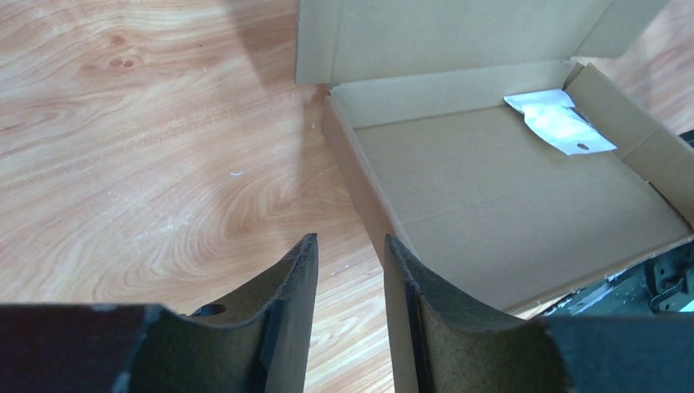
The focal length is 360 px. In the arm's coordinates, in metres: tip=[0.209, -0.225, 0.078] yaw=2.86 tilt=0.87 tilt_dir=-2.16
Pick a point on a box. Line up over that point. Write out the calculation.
Box: at (524, 219)
Spot straight below the gripper: (310, 219)
Gap right in the picture ≈ 0.109 m
Gap up in the picture ≈ 0.004 m
Picture right, in the arm's axes = (cos(yaw), sin(yaw)) = (cos(2.86), sin(2.86)) = (-0.961, 0.278)
Picture up, in the arm's axes = (-sin(yaw), cos(yaw)) = (-0.278, -0.961)
Move = gap right × picture right + gap up × picture up = 0.109 × (-0.961, 0.278) + 0.004 × (-0.278, -0.961) = (-0.106, 0.026) m
Goal = tip + move = (0.209, -0.225) + (-0.106, 0.026) = (0.103, -0.199) m
Length of the move = √((-0.106)² + 0.026²) = 0.109 m
Lined up to begin with (within 0.02 m)? 0.109 ≥ 0.02, so no
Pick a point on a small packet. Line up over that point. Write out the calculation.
Small packet: at (545, 106)
Spot straight below the gripper: (310, 219)
Gap right in the picture ≈ 0.166 m
Gap up in the picture ≈ 0.078 m
Picture right, in the arm's axes = (cos(yaw), sin(yaw)) = (cos(2.86), sin(2.86)) = (-0.961, 0.278)
Picture up, in the arm's axes = (-sin(yaw), cos(yaw)) = (-0.278, -0.961)
Move = gap right × picture right + gap up × picture up = 0.166 × (-0.961, 0.278) + 0.078 × (-0.278, -0.961) = (-0.181, -0.029) m
Goal = tip + move = (0.209, -0.225) + (-0.181, -0.029) = (0.028, -0.254) m
Length of the move = √((-0.181)² + (-0.029)²) = 0.183 m
Lined up to begin with (within 0.02 m)? 0.183 ≥ 0.02, so no
